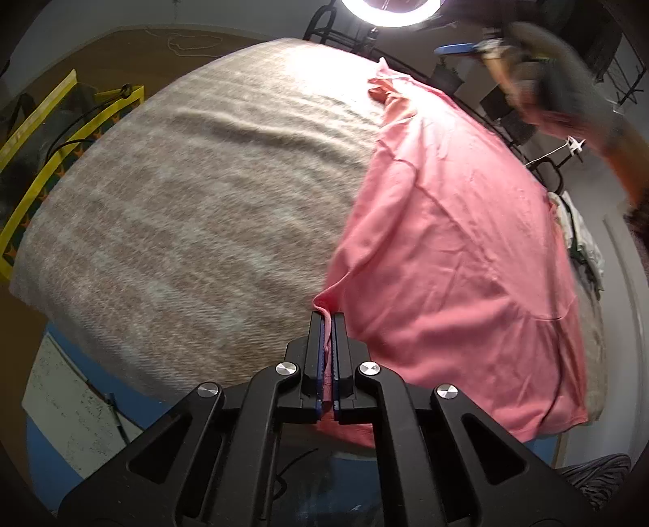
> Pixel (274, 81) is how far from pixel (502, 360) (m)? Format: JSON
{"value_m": 0.40}
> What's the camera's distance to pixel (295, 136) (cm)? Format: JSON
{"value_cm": 20}
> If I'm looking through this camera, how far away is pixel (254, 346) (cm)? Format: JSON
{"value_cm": 12}
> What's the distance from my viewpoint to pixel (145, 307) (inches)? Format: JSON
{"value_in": 4}
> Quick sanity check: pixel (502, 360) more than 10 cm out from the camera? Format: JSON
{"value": true}
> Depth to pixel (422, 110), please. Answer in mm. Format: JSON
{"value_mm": 321}
